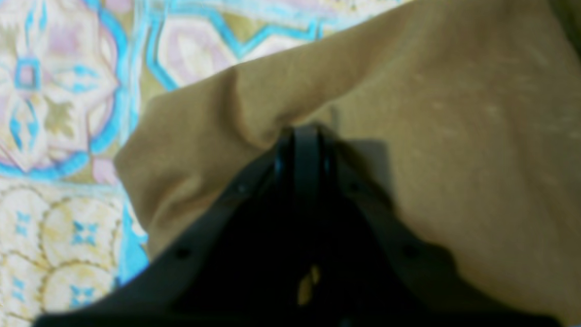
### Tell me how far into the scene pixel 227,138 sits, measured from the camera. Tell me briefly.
About 4.4 inches.

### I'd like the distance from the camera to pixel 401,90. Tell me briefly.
Maybe 4.4 inches.

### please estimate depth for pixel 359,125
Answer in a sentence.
Its depth is about 4.5 inches.

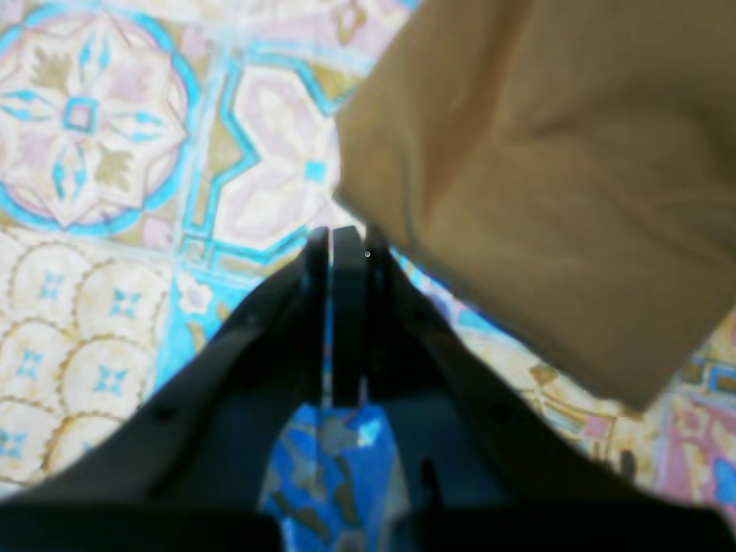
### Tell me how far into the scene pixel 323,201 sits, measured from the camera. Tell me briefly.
About 6.0 inches.

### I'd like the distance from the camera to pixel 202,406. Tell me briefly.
Maybe 2.5 inches.

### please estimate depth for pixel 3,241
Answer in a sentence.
Its depth is about 5.8 inches.

